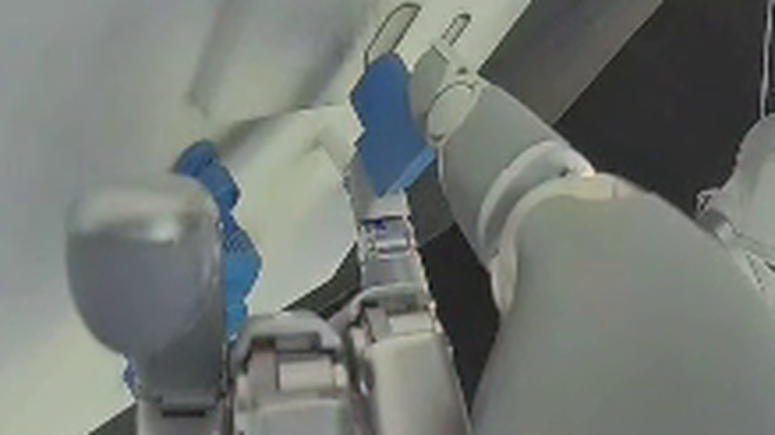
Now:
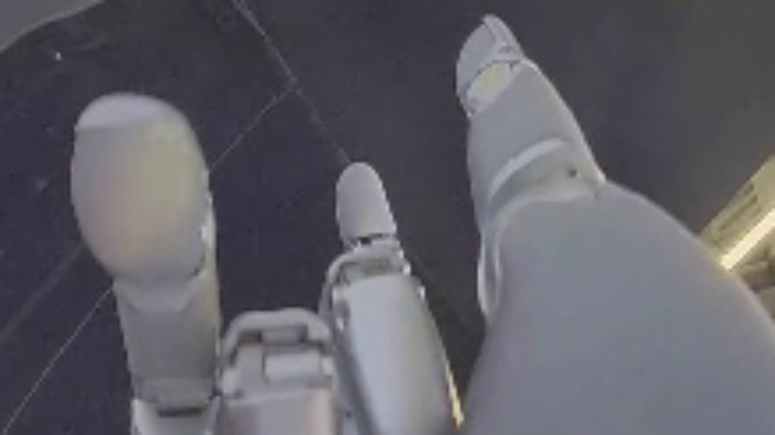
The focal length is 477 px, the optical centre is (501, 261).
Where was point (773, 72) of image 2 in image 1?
out of view
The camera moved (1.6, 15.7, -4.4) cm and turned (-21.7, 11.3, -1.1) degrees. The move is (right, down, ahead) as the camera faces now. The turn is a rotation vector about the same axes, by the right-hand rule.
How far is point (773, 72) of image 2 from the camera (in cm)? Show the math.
Match in image 1: out of view, so can't triangulate
Estimated depth: about 122.0 cm
